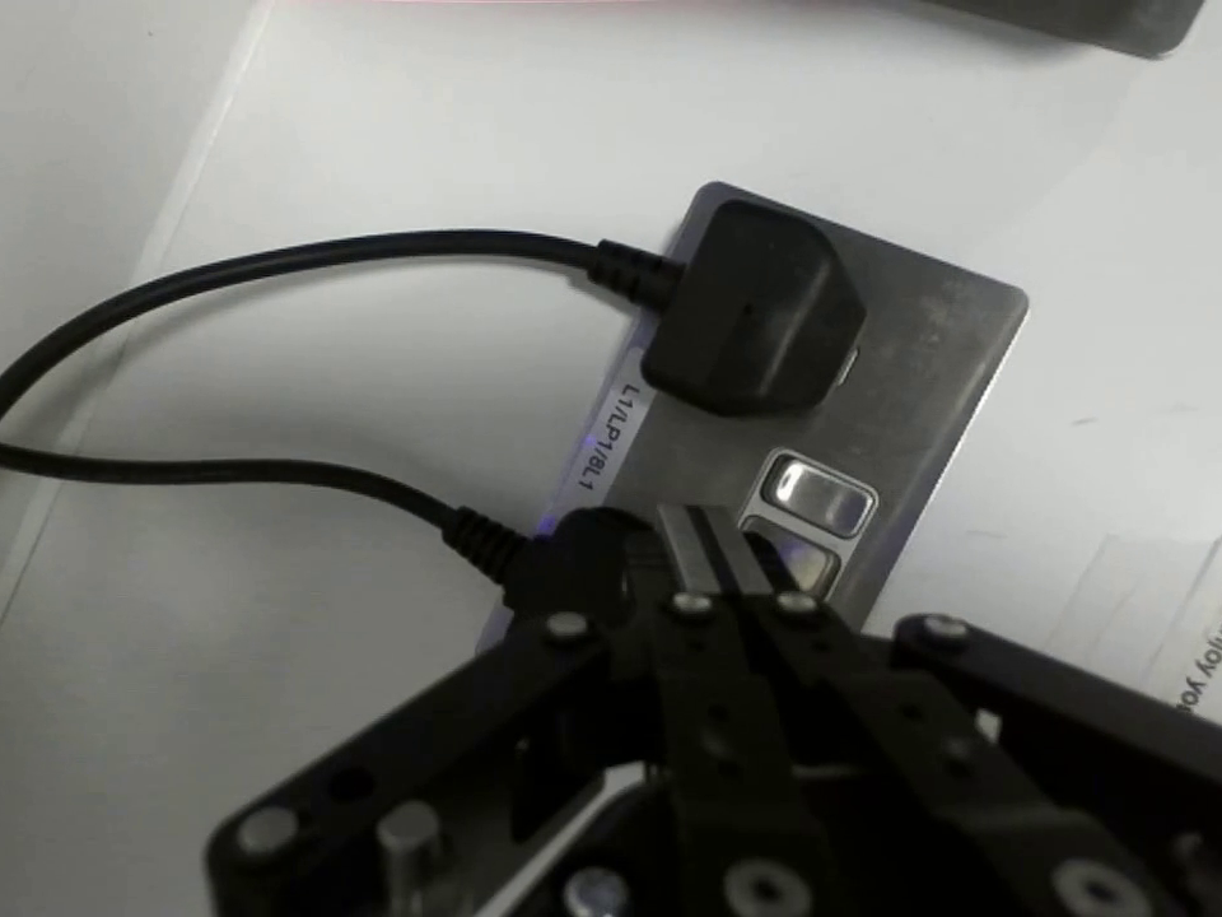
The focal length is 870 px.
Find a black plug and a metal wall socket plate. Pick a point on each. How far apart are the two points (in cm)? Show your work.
Black plug: pixel (763, 305), depth ≈ 20.0 cm
Metal wall socket plate: pixel (948, 313), depth ≈ 21.0 cm
Offset in the image plane ≈ 4.8 cm
Depth offset = 21.0 - 20.0 = 1.0 cm
Distance = sqrt(offset in the image plane^2 + depth offset^2) = sqrt(4.8^2 + 1.0^2) = 4.9 cm
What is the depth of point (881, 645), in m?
0.12
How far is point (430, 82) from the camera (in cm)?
26.3
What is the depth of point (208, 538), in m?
0.28
